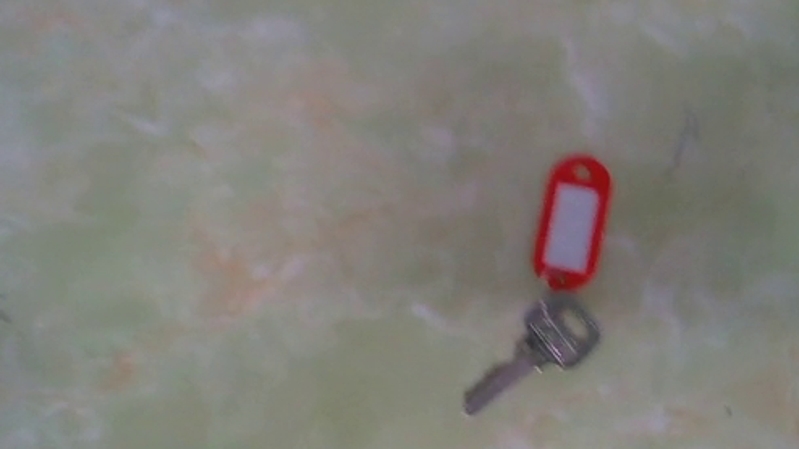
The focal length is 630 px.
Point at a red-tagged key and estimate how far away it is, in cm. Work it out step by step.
Position in the image: (578, 193)
Edges: (559, 290), (585, 155)
Size in pixels = sqrt((585 - 559)**2 + (290 - 155)**2) = 137 px
Physical size ~ 4.9 cm
Distance from the camera = focal length * physical size / size in pixels = 630 * 4.9 / 137 = 22.5 cm
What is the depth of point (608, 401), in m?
0.210
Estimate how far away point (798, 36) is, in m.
0.230
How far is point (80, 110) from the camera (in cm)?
23.7
